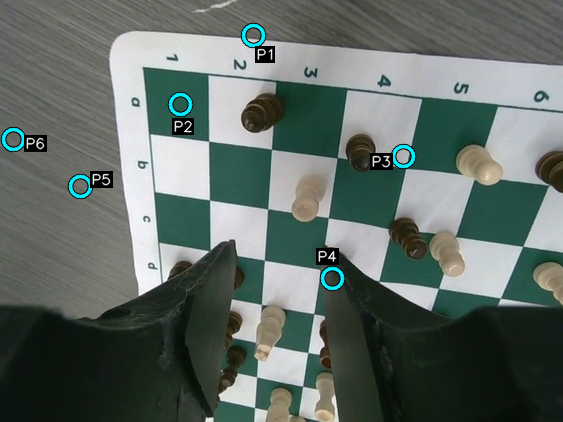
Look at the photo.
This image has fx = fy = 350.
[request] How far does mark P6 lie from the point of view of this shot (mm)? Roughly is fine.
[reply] 220 millimeters
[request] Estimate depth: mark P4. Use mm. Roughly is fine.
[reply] 110 millimeters
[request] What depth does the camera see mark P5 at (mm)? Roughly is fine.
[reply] 226 millimeters
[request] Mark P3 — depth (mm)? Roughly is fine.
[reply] 183 millimeters
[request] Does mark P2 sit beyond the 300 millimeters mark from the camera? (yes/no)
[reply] no
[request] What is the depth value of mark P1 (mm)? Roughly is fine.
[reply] 172 millimeters
